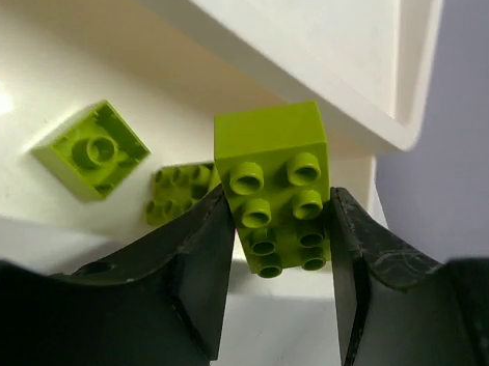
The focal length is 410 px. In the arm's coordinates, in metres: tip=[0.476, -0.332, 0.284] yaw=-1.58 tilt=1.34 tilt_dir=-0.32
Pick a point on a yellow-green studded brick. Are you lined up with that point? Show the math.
Yellow-green studded brick: pixel (274, 172)
Spot straight below the gripper: (141, 216)
Offset right in the image: about -0.026 m (measured in the arm's xy plane; from this camera angle, the point appears right of the landing spot)
Offset up in the image: about 0.001 m
Image right, in the arm's axes = (cos(yaw), sin(yaw)) = (cos(-1.58), sin(-1.58)) = (-0.009, -1.000)
Image up, in the arm's axes = (-sin(yaw), cos(yaw)) = (1.000, -0.009)
Move = offset right * image right + offset up * image up = -0.026 * (-0.009, -1.000) + 0.001 * (1.000, -0.009) = (0.001, 0.026) m
Target = tip + move = (0.476, -0.332) + (0.001, 0.026) = (0.477, -0.306) m
Length of the move = sqrt(0.001^2 + 0.026^2) = 0.026 m
Lined up (within 0.02 m)? 0.026 >= 0.02, so no
